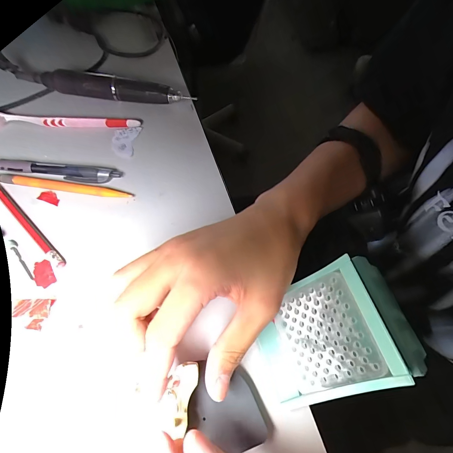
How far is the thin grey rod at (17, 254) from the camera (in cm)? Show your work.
Opposite edges: (12, 239), (32, 280)
Real size ≈ 3.9 cm
Size in pixels = √((32 - 12)² + (280 - 239)²) = 46 px
Focal length ≈ 280 px
Distance = focal length · real size / size in pixels = 280 · 3.9 / 46 = 23.7 cm
